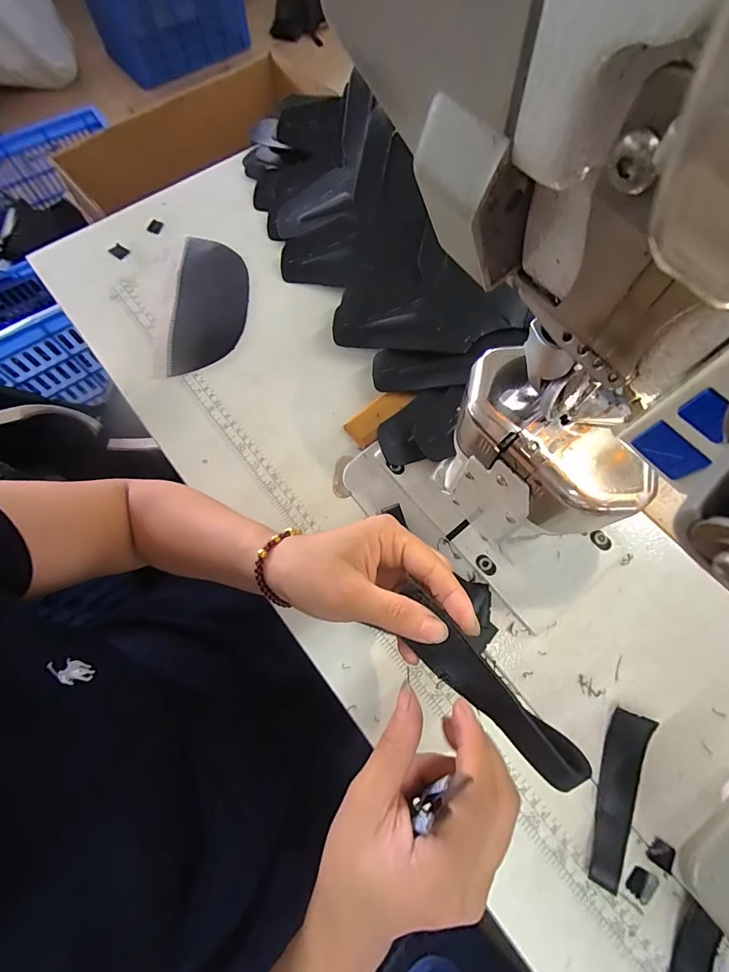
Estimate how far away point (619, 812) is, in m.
0.288
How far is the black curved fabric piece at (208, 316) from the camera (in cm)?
44.6
